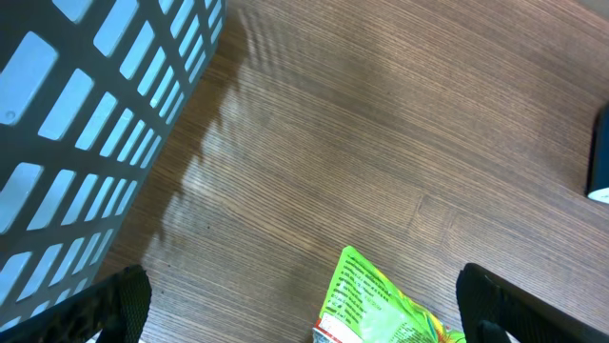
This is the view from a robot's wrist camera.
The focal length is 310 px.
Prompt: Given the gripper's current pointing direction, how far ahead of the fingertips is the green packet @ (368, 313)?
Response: ~0.103 m.

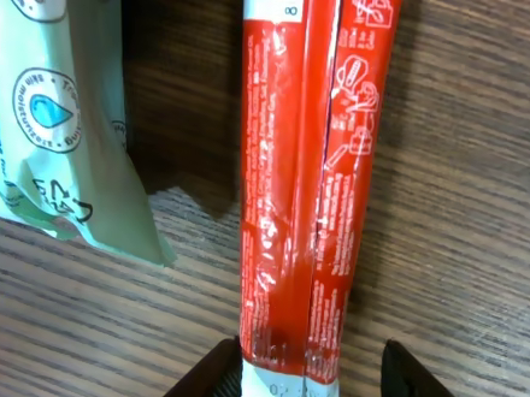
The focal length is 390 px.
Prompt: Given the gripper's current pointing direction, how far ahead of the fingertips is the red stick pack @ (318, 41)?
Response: ~0.005 m.

